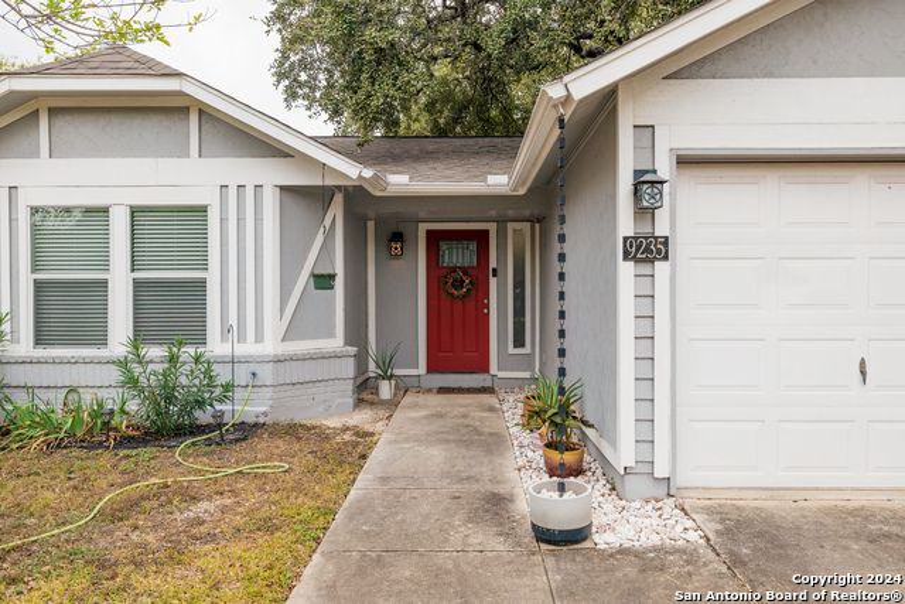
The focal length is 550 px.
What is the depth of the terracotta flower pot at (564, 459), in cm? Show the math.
Edges: (543, 459), (583, 459)
True size ≈ 27.8 cm
Apparent size = 583 - 543 = 40 px
Distance = focal length × true size / apparent size = 550 × 27.8 / 40 = 382.2 cm
